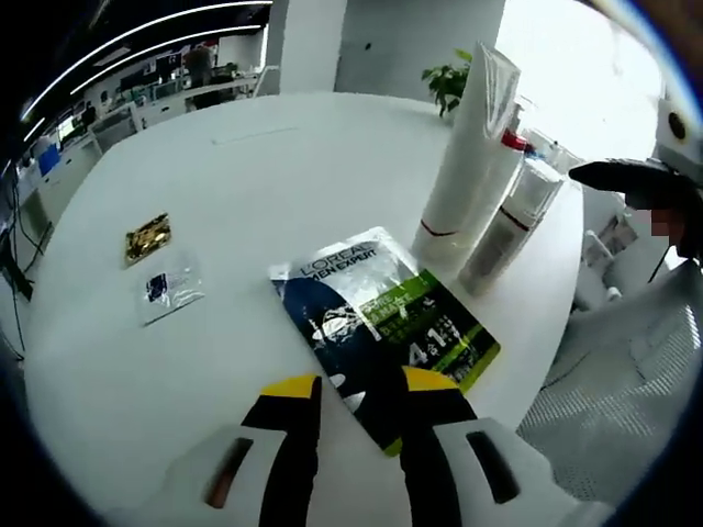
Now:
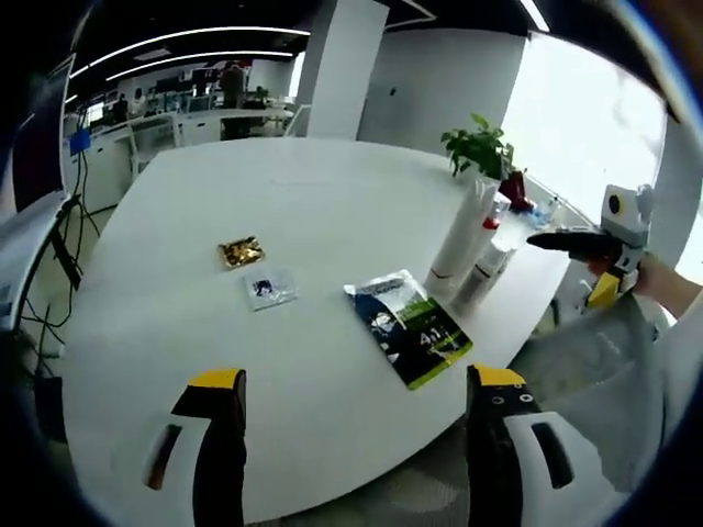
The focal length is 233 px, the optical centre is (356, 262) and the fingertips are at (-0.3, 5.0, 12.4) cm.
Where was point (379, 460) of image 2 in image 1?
out of view
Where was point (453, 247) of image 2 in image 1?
[453, 185]
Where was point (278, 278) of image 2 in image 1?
[180, 269]
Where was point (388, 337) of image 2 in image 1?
[344, 359]
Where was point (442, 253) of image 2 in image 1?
[437, 195]
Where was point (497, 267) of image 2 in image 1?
[538, 210]
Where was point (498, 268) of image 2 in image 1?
[539, 213]
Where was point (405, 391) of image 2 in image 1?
[380, 460]
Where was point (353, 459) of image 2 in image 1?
out of view
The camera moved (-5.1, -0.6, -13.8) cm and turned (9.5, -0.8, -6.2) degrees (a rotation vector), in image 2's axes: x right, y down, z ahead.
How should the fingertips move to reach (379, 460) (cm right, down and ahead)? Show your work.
Same point in image 1: out of view, so can't triangulate
Estimated depth ≈ 15.3 cm
Right of the camera ≈ 2.1 cm
Down from the camera ≈ 17.9 cm
From the fingertips = (right, down, depth) − fingertips = (2.1, 17.9, 15.3) − (-0.3, 5.0, 12.4) = (2.4, 12.9, 2.9) cm
Would closing now pinch that exact spot? no
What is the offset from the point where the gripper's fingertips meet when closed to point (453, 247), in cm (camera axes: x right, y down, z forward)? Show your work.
Same point in image 1: (453, 185)
Lens distortion: too large to triangulate
Estimated depth ≈ 29.3 cm
Right of the camera ≈ 13.0 cm
Down from the camera ≈ -2.0 cm
From the fingertips = (right, down, depth) − fingertips = (13.0, -2.0, 29.3) − (-0.3, 5.0, 12.4) = (13.3, -7.0, 16.9) cm
Would closing now pinch that exact spot? no
